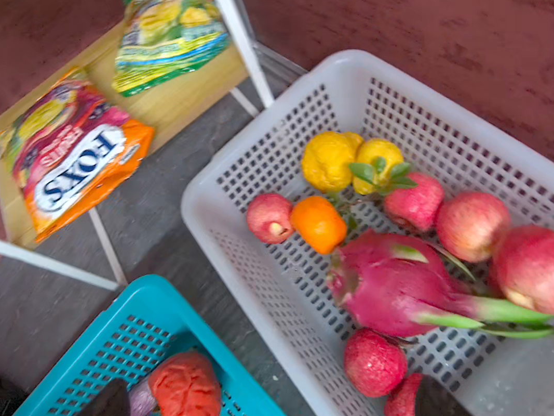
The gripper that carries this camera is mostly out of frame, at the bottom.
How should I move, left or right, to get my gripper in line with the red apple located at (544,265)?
Horizontally, the red apple located at (544,265) is offset from the gripper to the right.
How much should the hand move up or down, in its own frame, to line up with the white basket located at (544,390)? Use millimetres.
The gripper's vertical error to the white basket located at (544,390), expressed in its own frame, is 143 mm down.
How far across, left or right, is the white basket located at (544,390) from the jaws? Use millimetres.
I need to move sideways to line up with the white basket located at (544,390), and the move is 205 mm right.
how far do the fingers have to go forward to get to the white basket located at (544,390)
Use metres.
The approach-axis offset between the TCP and the white basket located at (544,390) is 0.106 m.
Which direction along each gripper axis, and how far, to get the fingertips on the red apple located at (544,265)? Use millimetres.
The TCP reaches the red apple located at (544,265) after a tool-frame translation of 198 mm right, 61 mm down and 137 mm forward.
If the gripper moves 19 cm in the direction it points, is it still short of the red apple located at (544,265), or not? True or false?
False
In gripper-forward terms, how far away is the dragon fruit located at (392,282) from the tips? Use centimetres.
To be level with the dragon fruit located at (392,282), the gripper must still advance 17.1 cm.
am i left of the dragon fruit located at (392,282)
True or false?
True
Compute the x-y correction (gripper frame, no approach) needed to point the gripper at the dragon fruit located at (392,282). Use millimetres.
Aligning the claw with the dragon fruit located at (392,282) in gripper coordinates takes 108 mm right and 102 mm down.
